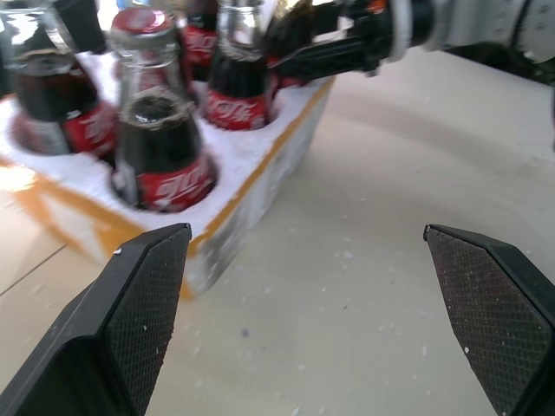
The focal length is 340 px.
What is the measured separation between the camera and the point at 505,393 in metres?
0.067

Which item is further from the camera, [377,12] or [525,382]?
[377,12]

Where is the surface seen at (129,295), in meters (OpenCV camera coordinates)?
(-0.028, 0.016, 0.064)

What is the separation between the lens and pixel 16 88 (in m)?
0.200

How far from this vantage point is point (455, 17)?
244 mm

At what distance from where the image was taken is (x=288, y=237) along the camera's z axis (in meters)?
0.313

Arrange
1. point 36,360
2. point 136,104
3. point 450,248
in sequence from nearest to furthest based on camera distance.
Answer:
point 36,360
point 450,248
point 136,104

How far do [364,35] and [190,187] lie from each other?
0.553 ft

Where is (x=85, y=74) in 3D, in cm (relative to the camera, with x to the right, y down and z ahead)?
(-12.0, -8.5, 21.1)

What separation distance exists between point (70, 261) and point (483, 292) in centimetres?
29.4

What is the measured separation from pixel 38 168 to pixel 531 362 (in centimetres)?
24.8

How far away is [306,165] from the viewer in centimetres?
37.5

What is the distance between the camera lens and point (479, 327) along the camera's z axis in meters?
0.076

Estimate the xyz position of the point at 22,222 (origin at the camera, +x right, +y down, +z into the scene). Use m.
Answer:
(-0.222, 0.011, 0.294)

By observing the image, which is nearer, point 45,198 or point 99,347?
point 99,347

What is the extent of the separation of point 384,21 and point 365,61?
0.098 feet

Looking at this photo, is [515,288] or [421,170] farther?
[421,170]

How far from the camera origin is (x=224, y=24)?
0.738 ft

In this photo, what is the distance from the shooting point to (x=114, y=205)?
0.195m

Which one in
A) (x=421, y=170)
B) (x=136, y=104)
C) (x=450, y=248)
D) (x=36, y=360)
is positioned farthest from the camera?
(x=421, y=170)

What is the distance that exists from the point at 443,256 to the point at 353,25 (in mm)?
220

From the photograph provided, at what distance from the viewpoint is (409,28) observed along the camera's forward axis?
0.247 metres

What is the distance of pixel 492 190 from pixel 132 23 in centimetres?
39.9
